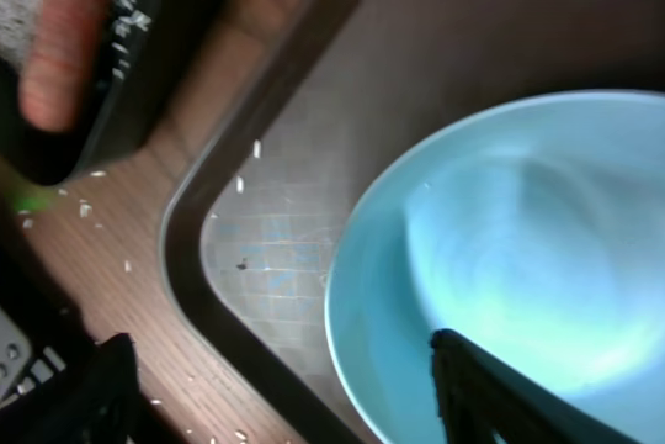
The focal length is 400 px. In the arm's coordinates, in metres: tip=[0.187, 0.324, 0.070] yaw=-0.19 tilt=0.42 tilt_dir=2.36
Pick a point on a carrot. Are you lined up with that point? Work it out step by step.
Carrot: at (56, 75)
Spot straight below the gripper: (342, 266)
Gap right in the picture ~ -0.123 m
Gap up in the picture ~ 0.079 m
Picture right, in the arm's axes = (cos(yaw), sin(yaw)) = (cos(-0.19), sin(-0.19)) = (0.982, -0.189)
Picture up, in the arm's axes = (-sin(yaw), cos(yaw)) = (0.189, 0.982)
Move = gap right * picture right + gap up * picture up = -0.123 * (0.982, -0.189) + 0.079 * (0.189, 0.982) = (-0.106, 0.101) m
New position = tip + move = (0.187, 0.324) + (-0.106, 0.101) = (0.081, 0.425) m
Distance to move = sqrt((-0.106)**2 + 0.101**2) = 0.146 m
Lined up (within 0.02 m)? 0.146 >= 0.02, so no
